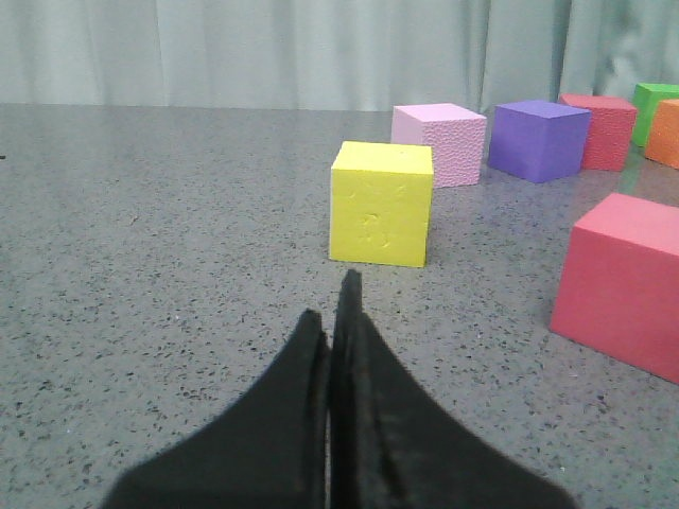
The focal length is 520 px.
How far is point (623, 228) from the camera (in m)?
0.239
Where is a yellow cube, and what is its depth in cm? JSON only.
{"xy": [383, 180], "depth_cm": 30.3}
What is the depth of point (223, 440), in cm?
6.7
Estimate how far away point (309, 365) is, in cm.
9.3
